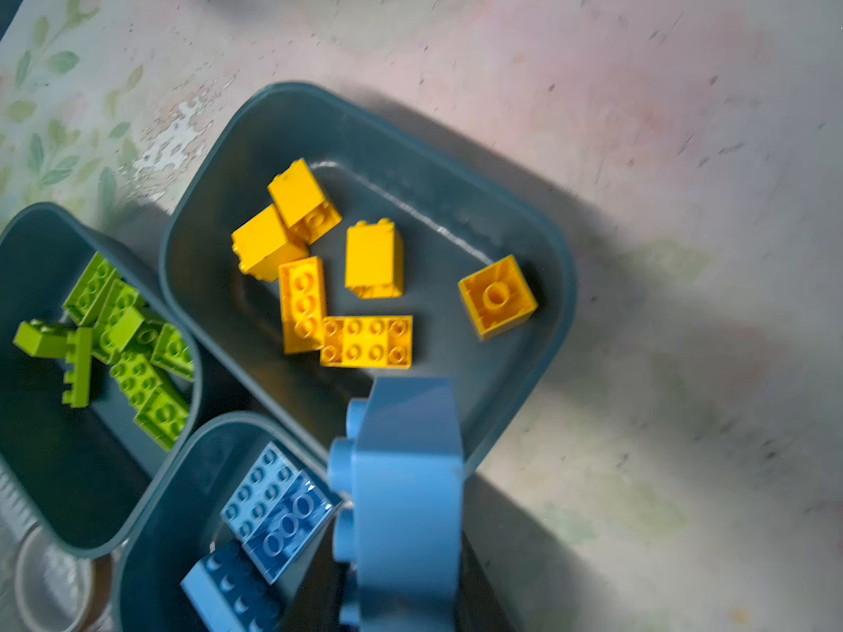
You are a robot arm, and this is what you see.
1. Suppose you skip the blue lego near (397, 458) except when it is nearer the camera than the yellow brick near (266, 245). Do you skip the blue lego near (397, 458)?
no
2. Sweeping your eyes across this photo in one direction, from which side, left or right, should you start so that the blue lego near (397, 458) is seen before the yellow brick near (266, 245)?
right
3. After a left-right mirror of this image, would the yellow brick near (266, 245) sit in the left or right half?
right
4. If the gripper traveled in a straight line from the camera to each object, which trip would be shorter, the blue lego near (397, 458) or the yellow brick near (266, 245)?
the blue lego
